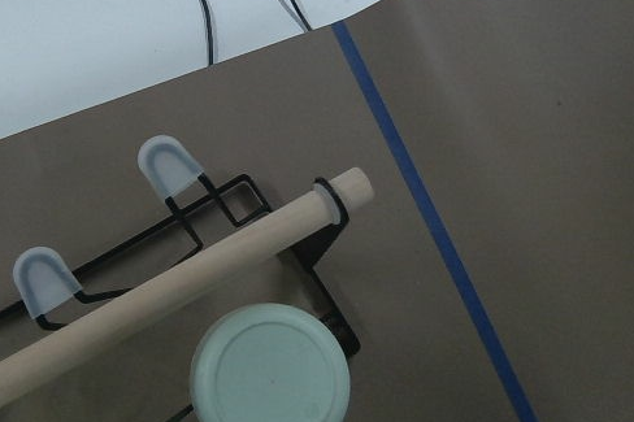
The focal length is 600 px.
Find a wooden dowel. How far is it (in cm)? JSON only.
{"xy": [64, 349], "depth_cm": 20.3}
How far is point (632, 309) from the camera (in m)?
0.387
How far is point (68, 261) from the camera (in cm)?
39.8
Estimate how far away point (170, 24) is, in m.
0.554
